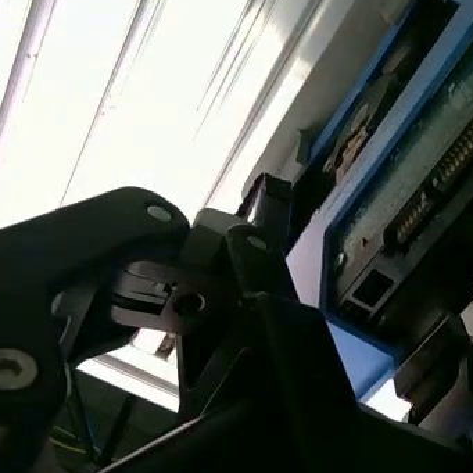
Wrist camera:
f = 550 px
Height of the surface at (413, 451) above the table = 0.196 metres
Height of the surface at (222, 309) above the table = 0.168 metres
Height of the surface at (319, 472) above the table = 0.211 metres
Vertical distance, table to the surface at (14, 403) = 0.211 metres
